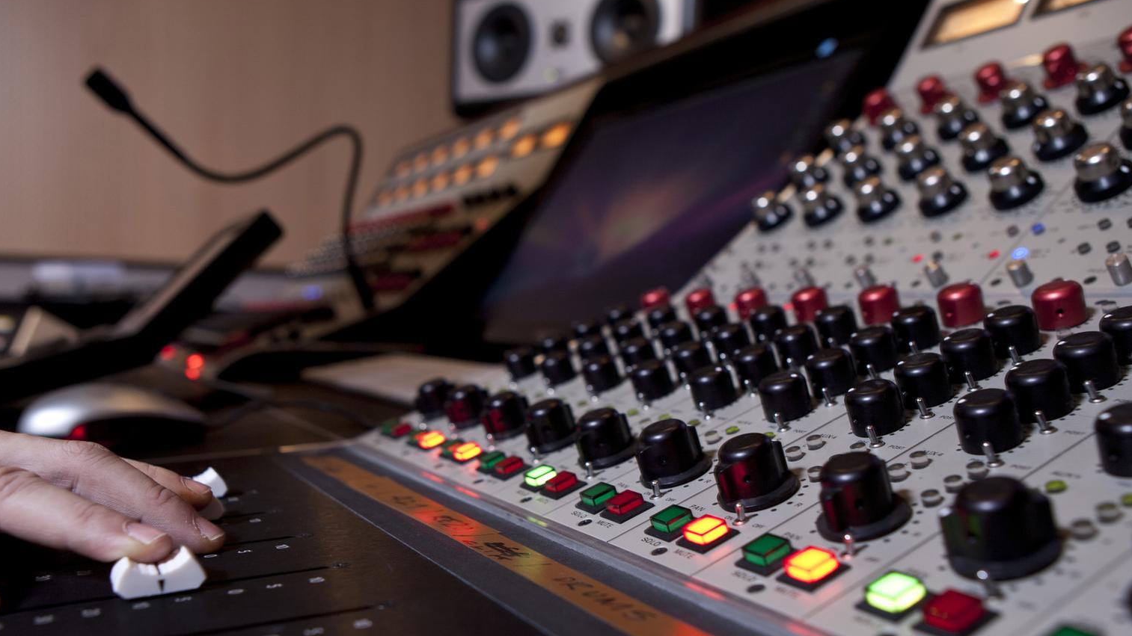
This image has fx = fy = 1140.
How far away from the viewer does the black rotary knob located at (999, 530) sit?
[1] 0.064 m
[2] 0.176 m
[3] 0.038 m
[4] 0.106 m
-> [2]
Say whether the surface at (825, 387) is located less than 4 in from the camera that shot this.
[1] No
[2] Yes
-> [1]
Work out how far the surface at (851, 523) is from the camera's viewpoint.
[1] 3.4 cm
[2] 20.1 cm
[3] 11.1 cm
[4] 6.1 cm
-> [2]
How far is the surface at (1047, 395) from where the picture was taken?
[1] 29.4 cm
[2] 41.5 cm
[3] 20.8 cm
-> [3]
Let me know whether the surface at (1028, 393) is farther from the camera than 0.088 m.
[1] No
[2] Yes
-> [2]
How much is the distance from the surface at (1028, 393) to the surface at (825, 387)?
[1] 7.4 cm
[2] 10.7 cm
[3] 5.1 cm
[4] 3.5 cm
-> [3]
